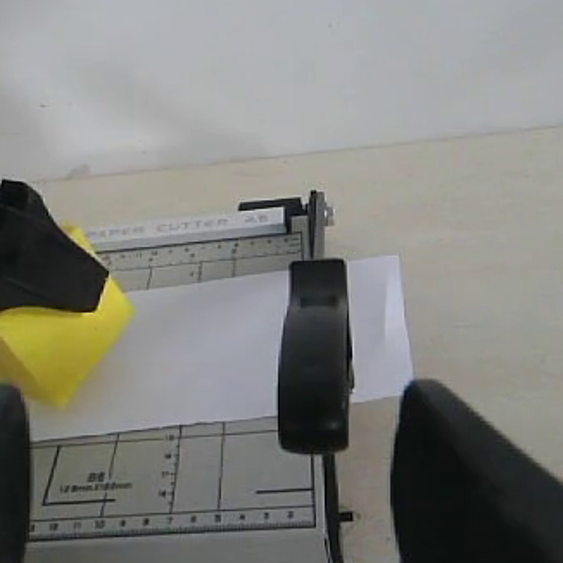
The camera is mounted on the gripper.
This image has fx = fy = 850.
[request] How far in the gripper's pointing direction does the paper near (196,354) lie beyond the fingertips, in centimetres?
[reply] 28.0 centimeters.
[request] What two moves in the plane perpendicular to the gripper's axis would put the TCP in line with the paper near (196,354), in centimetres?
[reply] Left 0.6 centimeters; down 14.8 centimeters.
